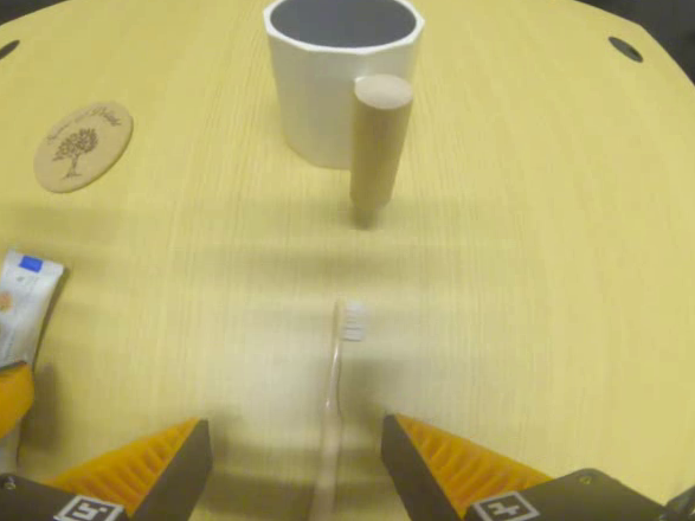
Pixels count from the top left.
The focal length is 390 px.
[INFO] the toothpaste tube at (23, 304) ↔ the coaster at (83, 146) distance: 152 mm
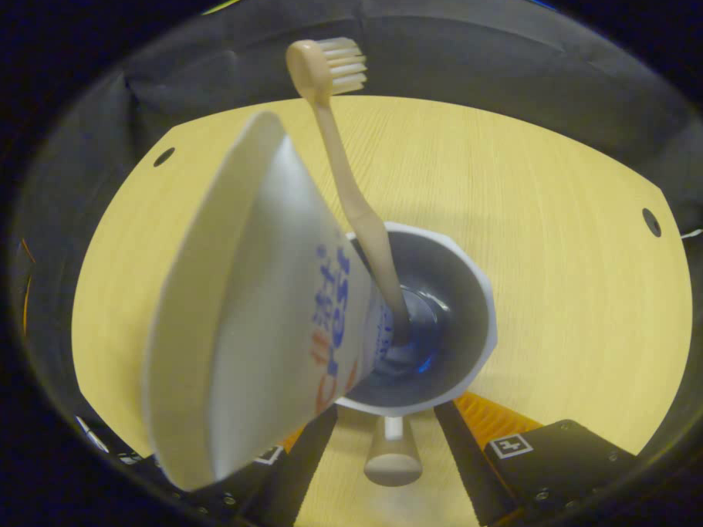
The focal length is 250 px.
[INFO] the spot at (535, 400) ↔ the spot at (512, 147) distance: 336 mm
